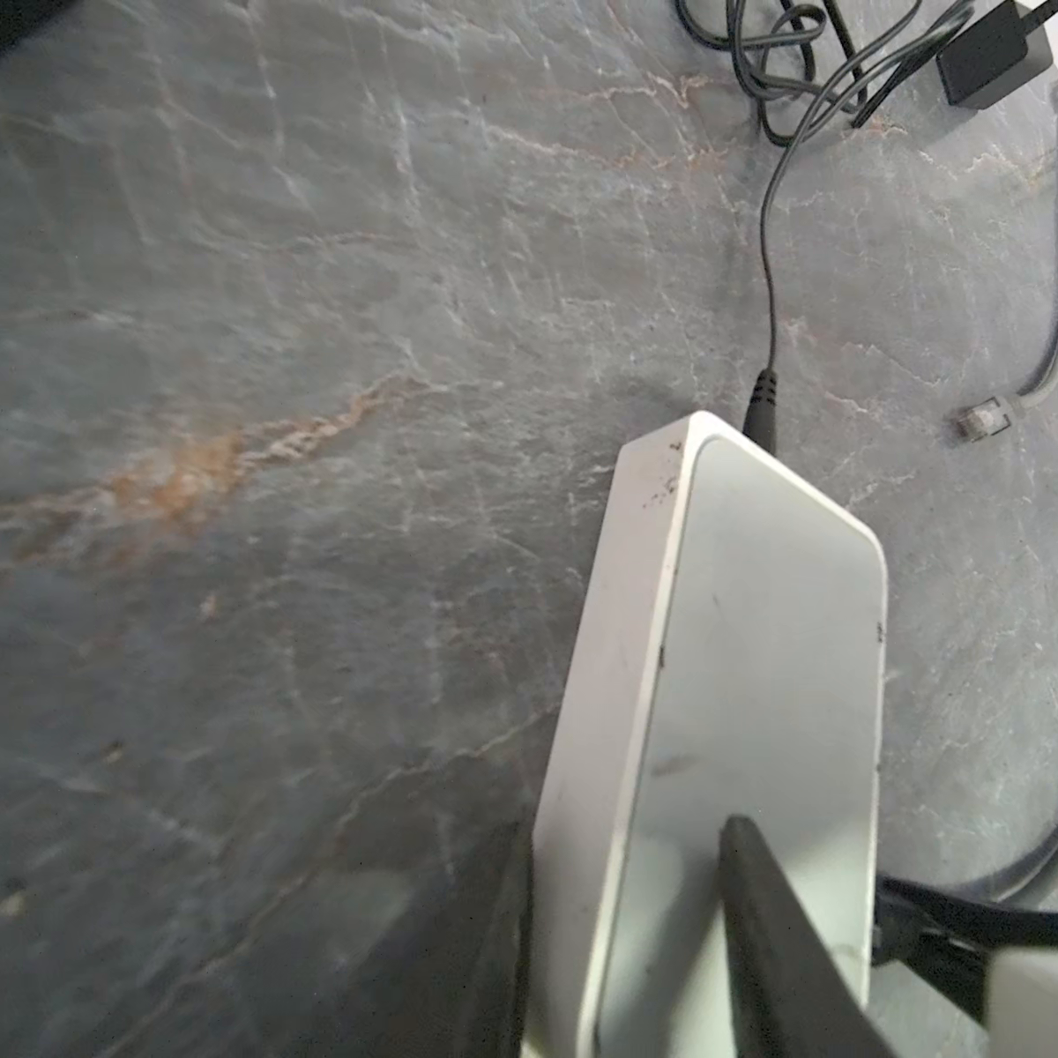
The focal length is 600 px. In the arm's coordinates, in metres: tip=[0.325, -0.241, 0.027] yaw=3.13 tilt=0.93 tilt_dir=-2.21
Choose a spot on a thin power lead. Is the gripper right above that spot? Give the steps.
Thin power lead: at (762, 403)
Going straight down, the gripper lands at: (607, 865)
Gap right in the image ≈ 0.055 m
Gap up in the image ≈ 0.090 m
Image right, in the arm's axes = (cos(yaw), sin(yaw)) = (cos(3.13), sin(3.13)) = (-1.000, 0.012)
Image up, in the arm's axes = (-sin(yaw), cos(yaw)) = (-0.012, -1.000)
Move = gap right · image right + gap up · image up = 0.055 · (-1.000, 0.012) + 0.090 · (-0.012, -1.000) = (-0.056, -0.089) m
Goal = tip + move = (0.325, -0.241) + (-0.056, -0.089) = (0.269, -0.330) m
Length of the move = √((-0.056)² + (-0.089)²) = 0.105 m
Lined up (within 0.02 m)? 0.105 ≥ 0.02, so no
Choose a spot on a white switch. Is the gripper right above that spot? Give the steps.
White switch: at (744, 685)
Going straight down, the gripper lands at: (607, 865)
Gap right in the image ≈ 0.023 m
Gap up in the image ≈ 0.025 m
Image right, in the arm's axes = (cos(yaw), sin(yaw)) = (cos(3.13), sin(3.13)) = (-1.000, 0.012)
Image up, in the arm's axes = (-sin(yaw), cos(yaw)) = (-0.012, -1.000)
Move = gap right · image right + gap up · image up = 0.023 · (-1.000, 0.012) + 0.025 · (-0.012, -1.000) = (-0.023, -0.025) m
Goal = tip + move = (0.325, -0.241) + (-0.023, -0.025) = (0.302, -0.266) m
Length of the move = √((-0.023)² + (-0.025)²) = 0.034 m
Lined up (within 0.02 m)? 0.034 ≥ 0.02, so no
